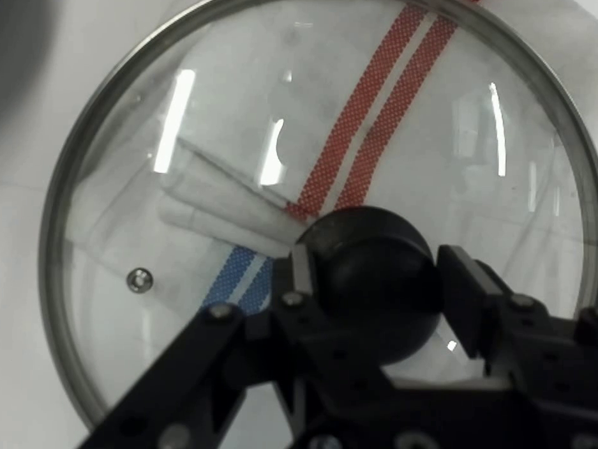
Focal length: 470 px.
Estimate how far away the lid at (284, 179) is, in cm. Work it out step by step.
True size ~ 22.7 cm
Opposite edges: (42, 235), (578, 113)
Apparent size = sqrt((578 - 42)**2 + (235 - 113)**2) = 550 px
Distance = focal length * true size / apparent size = 470 * 22.7 / 550 = 19.4 cm
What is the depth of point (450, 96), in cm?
19.4
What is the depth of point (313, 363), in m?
0.095
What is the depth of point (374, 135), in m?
0.186
